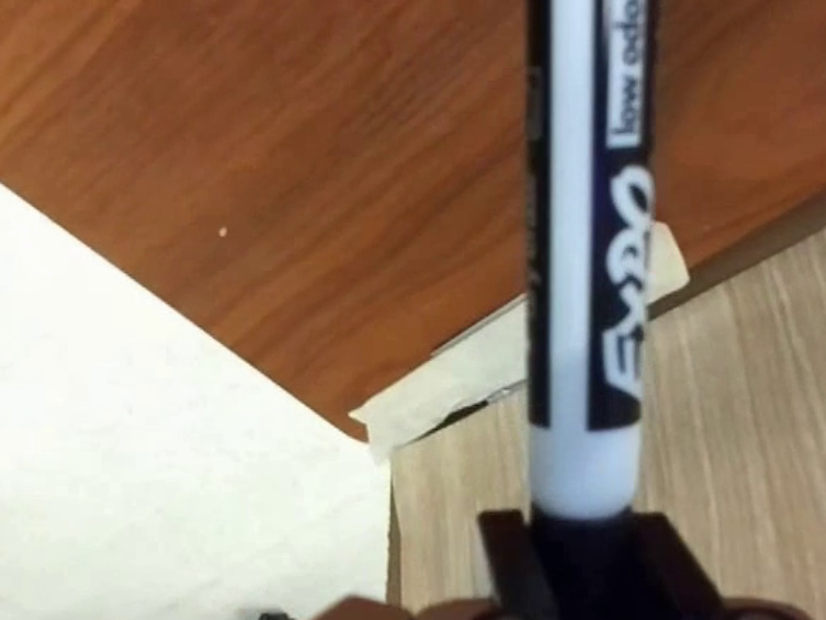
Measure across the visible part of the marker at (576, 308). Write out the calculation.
Actual size ≈ 1.7 cm
Opposite edges: (528, 308), (646, 309)
Size in the image = √((646 - 528)² + (309 - 308)²) = 118 px
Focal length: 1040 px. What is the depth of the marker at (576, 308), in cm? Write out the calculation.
Depth = focal length × actual size / size in the image = 1040 × 1.7 / 118 = 15.0 cm
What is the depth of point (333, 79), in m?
0.256
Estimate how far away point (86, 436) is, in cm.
140.8
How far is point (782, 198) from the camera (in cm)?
27.2
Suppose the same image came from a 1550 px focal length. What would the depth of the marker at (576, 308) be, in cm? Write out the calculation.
Depth = focal length × actual size / size in the image = 1550 × 1.7 / 118 = 22.3 cm
